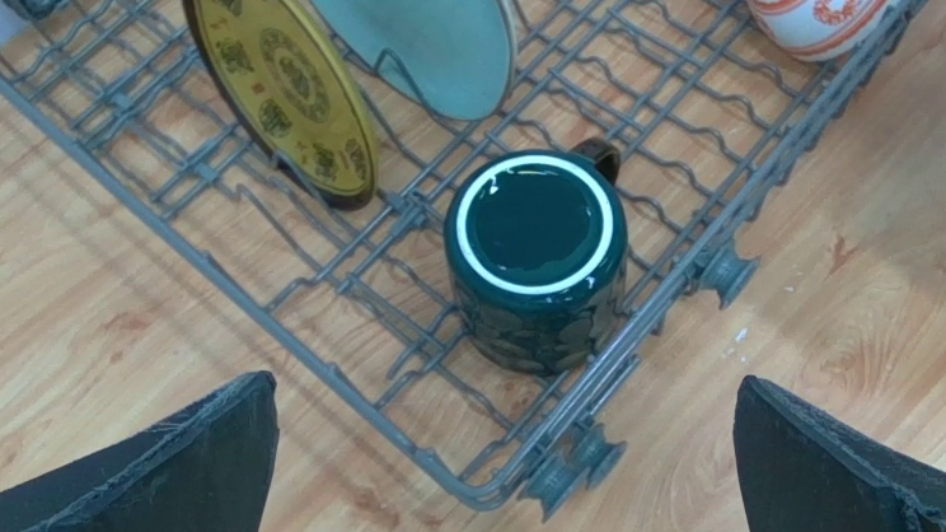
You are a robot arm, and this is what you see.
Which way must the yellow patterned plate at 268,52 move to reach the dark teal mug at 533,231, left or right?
Right.

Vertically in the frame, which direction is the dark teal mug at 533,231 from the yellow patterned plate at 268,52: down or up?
Down.

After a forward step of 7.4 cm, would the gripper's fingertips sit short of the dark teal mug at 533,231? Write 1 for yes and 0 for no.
1

